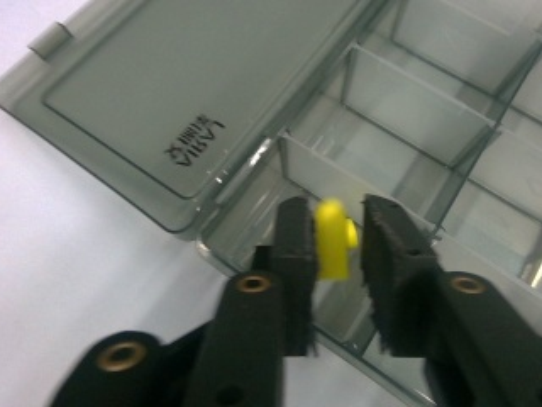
Give the depth of the spot at (x=392, y=153) relative to the camera. (Unit: millimeters) Answer: ~173 mm
how far apart the yellow peg at (x=332, y=239) and the spot at (x=19, y=36)
(Unit: millimeters) Answer: ~226 mm
please estimate depth for the spot at (x=270, y=112)
(Unit: millimeters) Answer: ~176 mm
Find the depth of the yellow peg at (x=332, y=239). (Unit: millimeters) Answer: ~95 mm
Work out how far the spot at (x=258, y=187) is from the spot at (x=486, y=38). (Unit: millimeters) Answer: ~123 mm
